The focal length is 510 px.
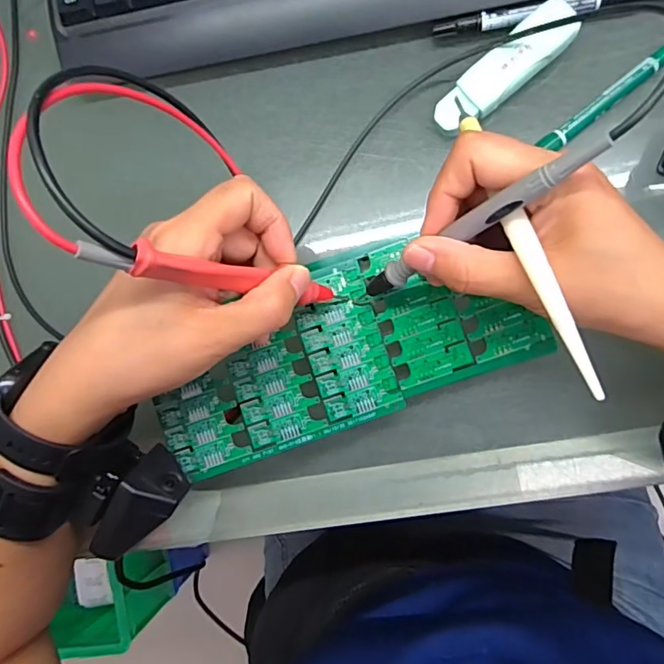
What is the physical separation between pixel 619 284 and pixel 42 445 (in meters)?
0.256

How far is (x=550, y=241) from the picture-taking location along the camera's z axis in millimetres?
211

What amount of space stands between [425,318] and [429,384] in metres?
0.036

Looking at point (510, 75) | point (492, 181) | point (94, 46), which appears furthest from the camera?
point (94, 46)

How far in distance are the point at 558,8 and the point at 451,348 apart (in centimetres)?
19.2

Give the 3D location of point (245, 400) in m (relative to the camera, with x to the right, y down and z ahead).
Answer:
(-0.047, 0.037, 0.277)

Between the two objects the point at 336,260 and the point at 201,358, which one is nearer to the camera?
the point at 201,358

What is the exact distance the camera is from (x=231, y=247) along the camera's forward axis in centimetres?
24.5

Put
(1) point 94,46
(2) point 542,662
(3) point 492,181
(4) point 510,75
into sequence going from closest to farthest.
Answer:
1. (3) point 492,181
2. (2) point 542,662
3. (4) point 510,75
4. (1) point 94,46

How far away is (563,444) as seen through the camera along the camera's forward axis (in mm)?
287

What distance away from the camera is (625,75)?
279 millimetres

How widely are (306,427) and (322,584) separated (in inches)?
8.61

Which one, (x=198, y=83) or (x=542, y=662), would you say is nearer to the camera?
(x=542, y=662)

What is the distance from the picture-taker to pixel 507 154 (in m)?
0.203

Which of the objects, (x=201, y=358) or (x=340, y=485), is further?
(x=340, y=485)

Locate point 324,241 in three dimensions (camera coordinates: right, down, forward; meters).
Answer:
(-0.004, -0.054, 0.305)

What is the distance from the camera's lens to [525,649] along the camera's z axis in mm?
249

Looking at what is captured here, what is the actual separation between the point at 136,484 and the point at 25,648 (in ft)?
0.468

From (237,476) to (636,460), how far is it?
0.746 feet

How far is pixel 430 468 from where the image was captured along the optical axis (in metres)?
0.295

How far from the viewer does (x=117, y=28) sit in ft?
1.018

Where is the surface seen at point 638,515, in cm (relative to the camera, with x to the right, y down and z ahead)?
(29.7, 17.8, 49.4)

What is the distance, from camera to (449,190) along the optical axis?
0.714ft
